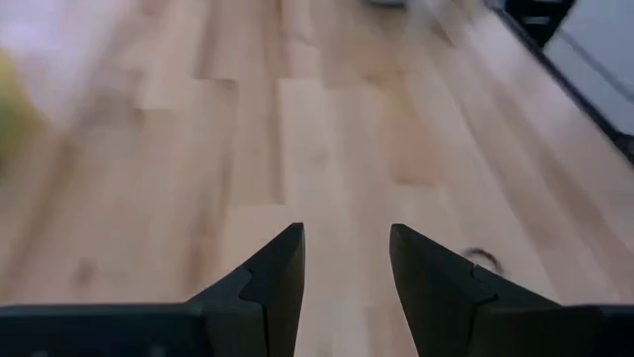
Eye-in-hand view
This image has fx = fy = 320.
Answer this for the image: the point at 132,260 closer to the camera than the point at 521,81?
yes

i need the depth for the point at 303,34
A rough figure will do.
388mm

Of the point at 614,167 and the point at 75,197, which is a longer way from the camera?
the point at 614,167

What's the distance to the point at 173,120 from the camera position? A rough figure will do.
284mm

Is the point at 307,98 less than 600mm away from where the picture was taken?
yes

